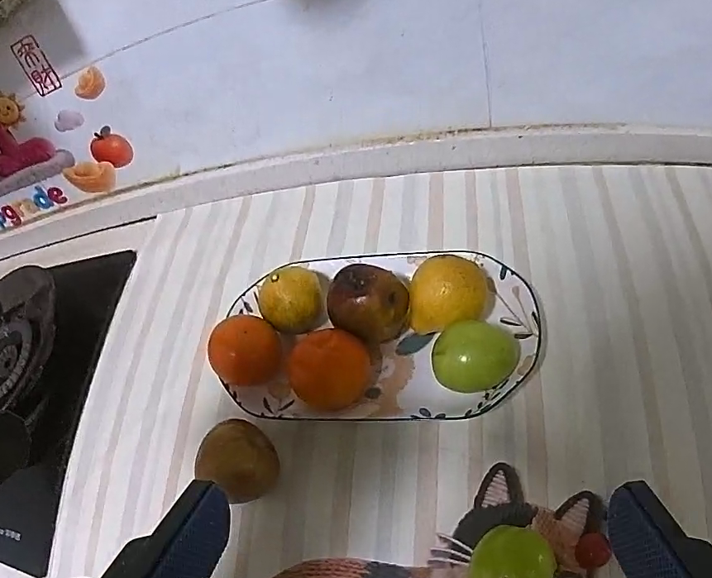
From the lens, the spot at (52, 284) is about 0.542 metres away.
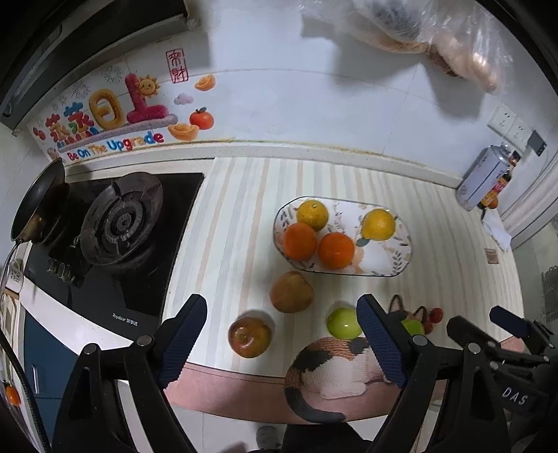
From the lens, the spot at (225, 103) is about 0.386 metres away.
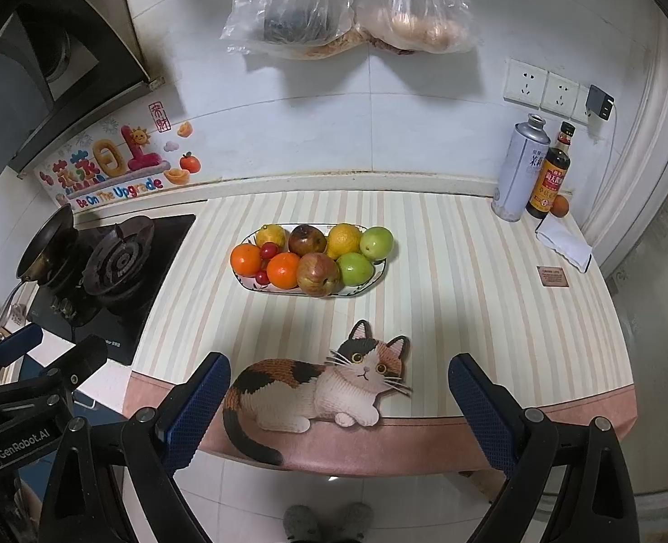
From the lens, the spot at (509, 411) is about 0.069 metres away.
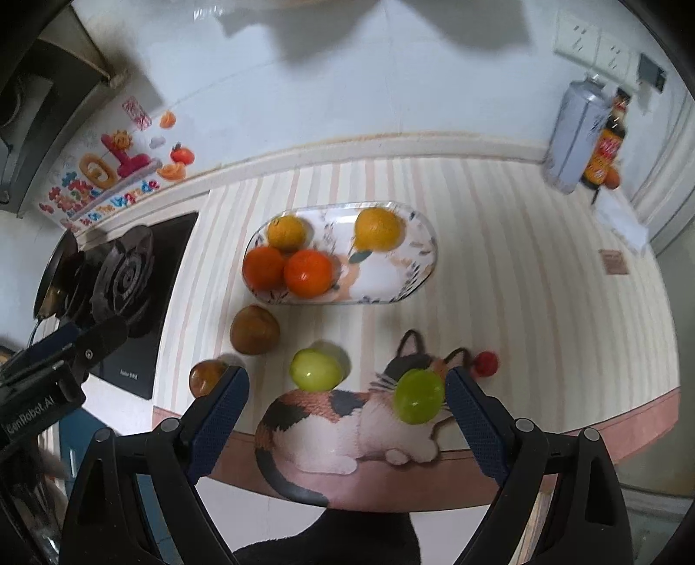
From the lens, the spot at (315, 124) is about 0.401 metres away.
